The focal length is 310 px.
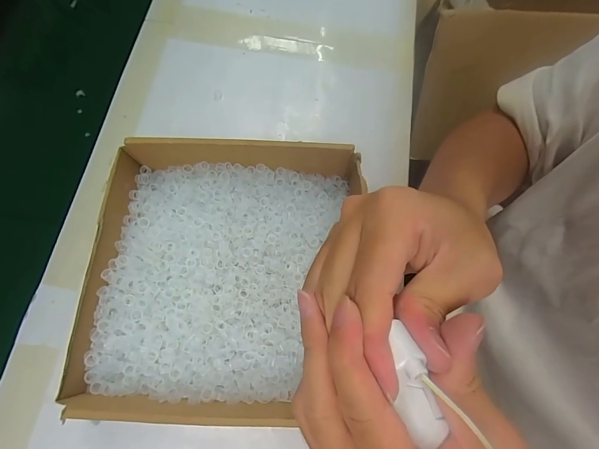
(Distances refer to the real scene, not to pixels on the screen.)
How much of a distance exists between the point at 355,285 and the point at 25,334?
0.312m

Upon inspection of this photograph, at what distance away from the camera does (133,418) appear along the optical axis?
0.199 metres

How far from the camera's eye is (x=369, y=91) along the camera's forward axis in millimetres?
363

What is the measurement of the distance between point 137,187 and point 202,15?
241 mm

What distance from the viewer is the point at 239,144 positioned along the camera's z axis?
26.3 centimetres

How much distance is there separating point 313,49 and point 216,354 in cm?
35.4

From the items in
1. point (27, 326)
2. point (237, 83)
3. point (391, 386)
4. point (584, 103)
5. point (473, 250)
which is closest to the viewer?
point (391, 386)

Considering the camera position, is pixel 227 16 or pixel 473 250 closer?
pixel 473 250

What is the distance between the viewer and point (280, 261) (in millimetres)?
280

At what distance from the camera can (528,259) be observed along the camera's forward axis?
297 millimetres

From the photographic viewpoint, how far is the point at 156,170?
11.71 inches

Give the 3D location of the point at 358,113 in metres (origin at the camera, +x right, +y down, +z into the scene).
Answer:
(0.068, -0.127, 0.358)

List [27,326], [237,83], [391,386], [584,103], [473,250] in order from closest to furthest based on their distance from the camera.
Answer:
[391,386]
[473,250]
[584,103]
[27,326]
[237,83]

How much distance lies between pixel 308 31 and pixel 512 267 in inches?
14.08

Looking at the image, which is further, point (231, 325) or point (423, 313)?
point (231, 325)

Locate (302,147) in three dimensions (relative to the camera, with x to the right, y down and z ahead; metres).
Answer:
(0.003, -0.065, 0.264)

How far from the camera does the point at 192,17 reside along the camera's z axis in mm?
379

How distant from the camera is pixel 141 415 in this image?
201 millimetres

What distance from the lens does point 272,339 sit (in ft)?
0.830

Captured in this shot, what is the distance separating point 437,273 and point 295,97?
0.283m

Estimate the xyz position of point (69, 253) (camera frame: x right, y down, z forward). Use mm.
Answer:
(-215, 28, 292)

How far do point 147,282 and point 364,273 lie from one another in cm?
19.6

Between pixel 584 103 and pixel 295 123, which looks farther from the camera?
pixel 295 123
